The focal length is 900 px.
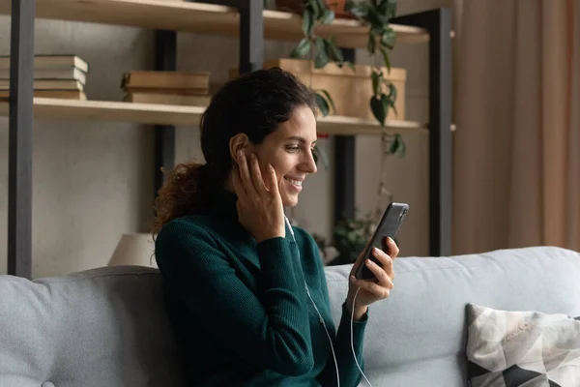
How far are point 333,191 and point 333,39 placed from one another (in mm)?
765

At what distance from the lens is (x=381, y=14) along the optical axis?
2805 millimetres

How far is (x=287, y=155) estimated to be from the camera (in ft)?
5.01

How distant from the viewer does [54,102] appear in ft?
7.59

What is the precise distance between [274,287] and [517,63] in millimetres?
2081

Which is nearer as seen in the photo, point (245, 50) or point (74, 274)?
point (74, 274)

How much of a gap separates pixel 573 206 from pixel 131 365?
1.99 meters

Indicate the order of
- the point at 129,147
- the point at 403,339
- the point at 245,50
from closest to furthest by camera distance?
the point at 403,339 < the point at 245,50 < the point at 129,147

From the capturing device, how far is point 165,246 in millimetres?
1429

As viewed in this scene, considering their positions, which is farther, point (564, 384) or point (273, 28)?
point (273, 28)

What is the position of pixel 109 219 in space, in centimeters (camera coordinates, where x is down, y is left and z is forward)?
(8, 59, 293)

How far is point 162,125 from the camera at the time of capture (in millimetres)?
2971

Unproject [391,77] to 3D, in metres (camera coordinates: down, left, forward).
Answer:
(-0.38, -0.33, 2.96)

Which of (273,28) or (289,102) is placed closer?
(289,102)

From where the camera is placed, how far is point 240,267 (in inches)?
57.5

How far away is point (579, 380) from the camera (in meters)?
1.90

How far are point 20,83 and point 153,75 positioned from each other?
471 millimetres

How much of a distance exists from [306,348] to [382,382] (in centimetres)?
47

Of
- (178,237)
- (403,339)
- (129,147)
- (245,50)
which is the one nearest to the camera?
(178,237)

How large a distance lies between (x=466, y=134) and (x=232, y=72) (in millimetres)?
1089

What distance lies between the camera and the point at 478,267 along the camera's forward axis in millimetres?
2092

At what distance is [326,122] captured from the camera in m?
2.75

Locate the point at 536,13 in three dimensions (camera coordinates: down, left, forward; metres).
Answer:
(-0.64, -0.87, 3.16)
